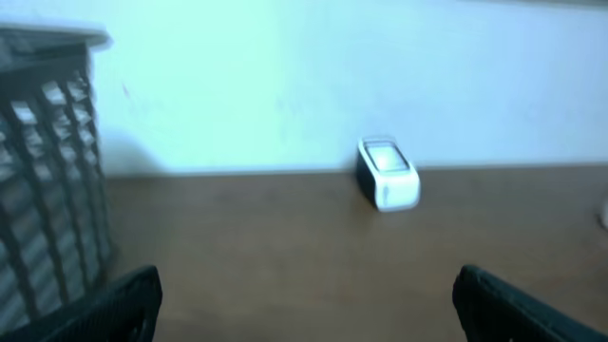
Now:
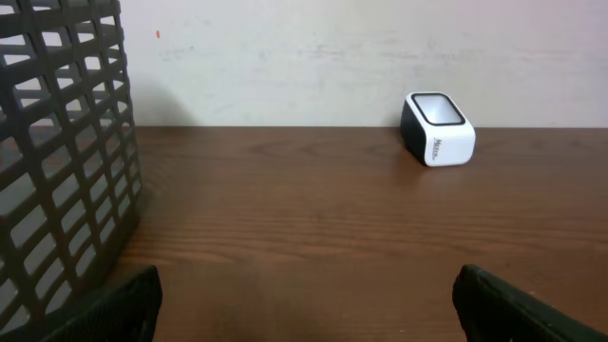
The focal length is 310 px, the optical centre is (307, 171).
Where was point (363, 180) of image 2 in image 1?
[319, 223]
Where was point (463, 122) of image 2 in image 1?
[408, 168]
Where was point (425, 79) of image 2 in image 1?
[375, 129]
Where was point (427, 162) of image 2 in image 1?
[379, 208]
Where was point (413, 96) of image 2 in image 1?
[365, 144]
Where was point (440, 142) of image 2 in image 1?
[388, 189]
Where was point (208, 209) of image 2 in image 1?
[171, 256]
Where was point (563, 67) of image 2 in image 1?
[491, 119]
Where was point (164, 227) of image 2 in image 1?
hidden
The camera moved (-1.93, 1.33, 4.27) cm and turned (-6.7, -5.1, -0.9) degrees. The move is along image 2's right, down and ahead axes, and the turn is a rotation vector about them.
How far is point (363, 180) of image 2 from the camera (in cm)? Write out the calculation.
Match in image 1: (319, 223)
Lens distortion: small
Without the rotation = (319, 223) rotated by (6.7, 5.1, 0.9) degrees = (346, 187)
Disparity in x = 346 - 363 = -17 px
Pixels from centre = 346 - 307 = 39 px
Depth = (focal length * move right - pixels from centre * move ahead) / disparity = (310 * (-1.93) - 39 * 4.27) / (-17) = (-598.3 - 166.53) / (-17) = -764.83 / (-17) = 45.0 cm
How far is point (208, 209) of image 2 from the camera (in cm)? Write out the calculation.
Match in image 1: (171, 256)
Lens distortion: small
Without the rotation = (171, 256) rotated by (6.7, 5.1, 0.9) degrees = (205, 214)
Disparity in y = 214 - 209 = 5 px, too small to triangulate
Depth ≈ 38.4 cm
